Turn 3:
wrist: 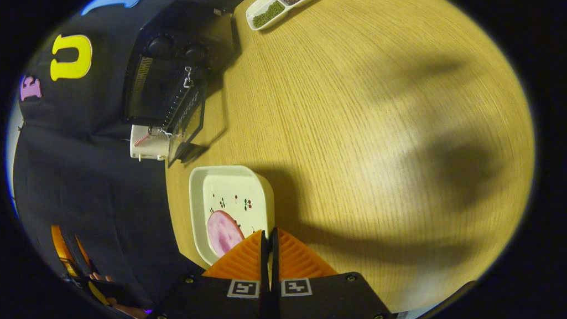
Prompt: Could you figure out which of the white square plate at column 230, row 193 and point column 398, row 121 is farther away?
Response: The white square plate at column 230, row 193.

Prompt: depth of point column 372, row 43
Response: 10.7 centimeters or so.

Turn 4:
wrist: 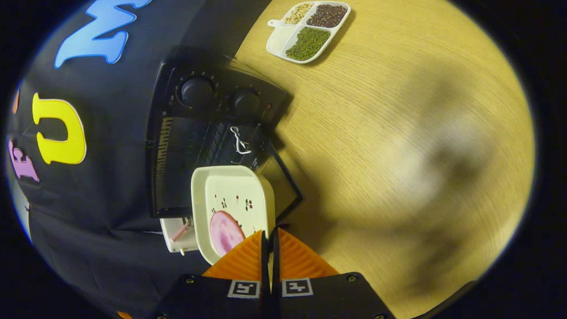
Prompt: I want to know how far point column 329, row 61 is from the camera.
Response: Close to 19.5 centimeters.

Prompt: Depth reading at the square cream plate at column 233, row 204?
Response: That's 18.9 centimeters.

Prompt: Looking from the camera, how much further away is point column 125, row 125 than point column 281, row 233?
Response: My estimate is 23.3 centimeters.

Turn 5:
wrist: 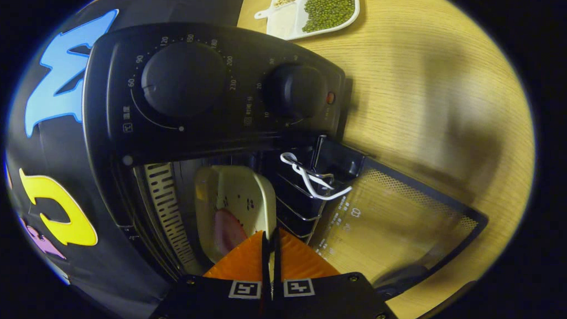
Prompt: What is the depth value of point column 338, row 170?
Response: It's roughly 12.3 centimeters from the lens.

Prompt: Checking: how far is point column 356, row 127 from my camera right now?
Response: Roughly 15.0 centimeters.

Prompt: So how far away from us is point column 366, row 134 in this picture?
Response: It's about 14.3 centimeters away.

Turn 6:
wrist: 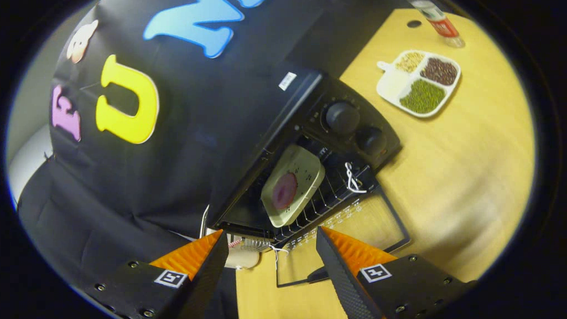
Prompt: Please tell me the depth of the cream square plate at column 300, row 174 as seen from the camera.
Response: Its depth is about 28.8 centimeters.

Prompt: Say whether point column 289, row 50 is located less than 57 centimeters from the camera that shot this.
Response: yes

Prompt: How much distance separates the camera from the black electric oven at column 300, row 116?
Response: Close to 17.1 centimeters.

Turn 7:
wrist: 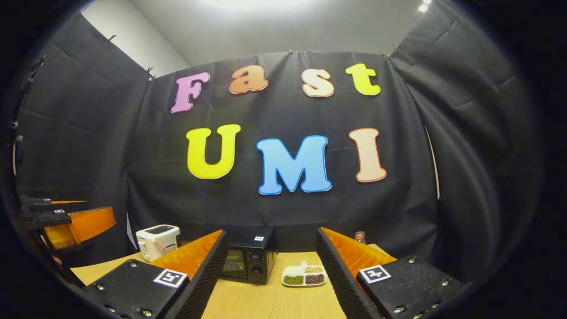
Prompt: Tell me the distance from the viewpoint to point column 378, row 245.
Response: It's 67.6 centimeters away.

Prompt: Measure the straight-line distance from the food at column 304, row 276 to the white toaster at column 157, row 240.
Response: They're about 58.3 centimeters apart.

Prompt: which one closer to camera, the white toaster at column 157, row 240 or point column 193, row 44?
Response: The nearer one is the white toaster at column 157, row 240.

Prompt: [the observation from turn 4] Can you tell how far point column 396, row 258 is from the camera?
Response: About 12.9 centimeters from the camera.

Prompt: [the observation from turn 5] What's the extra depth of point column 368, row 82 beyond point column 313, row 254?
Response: Just about 3.0 centimeters.

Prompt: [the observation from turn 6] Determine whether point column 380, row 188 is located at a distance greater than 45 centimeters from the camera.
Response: no

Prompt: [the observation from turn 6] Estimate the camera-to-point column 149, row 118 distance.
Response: It's roughly 37.0 centimeters from the lens.

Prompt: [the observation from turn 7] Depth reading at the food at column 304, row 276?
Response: That's 48.9 centimeters.

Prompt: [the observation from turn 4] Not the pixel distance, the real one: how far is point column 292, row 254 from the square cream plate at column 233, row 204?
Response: Roughly 11.0 centimeters in a straight line.

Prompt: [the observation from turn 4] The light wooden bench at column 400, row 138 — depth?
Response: 14.2 centimeters or so.

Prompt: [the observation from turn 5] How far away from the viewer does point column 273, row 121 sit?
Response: Its depth is about 10.1 centimeters.

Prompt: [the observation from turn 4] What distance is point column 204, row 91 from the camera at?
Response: Maybe 15.7 centimeters.

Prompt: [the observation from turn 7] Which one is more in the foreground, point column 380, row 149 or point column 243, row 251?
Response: Point column 243, row 251, I think.

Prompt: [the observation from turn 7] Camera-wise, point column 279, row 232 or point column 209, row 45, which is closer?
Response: The nearer one is point column 279, row 232.

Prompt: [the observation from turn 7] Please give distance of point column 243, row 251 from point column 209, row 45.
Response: Looks like 272.1 centimeters.

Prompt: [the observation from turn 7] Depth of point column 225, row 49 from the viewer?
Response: That's 198.6 centimeters.

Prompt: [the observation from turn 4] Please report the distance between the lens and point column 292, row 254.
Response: The depth is 9.9 centimeters.

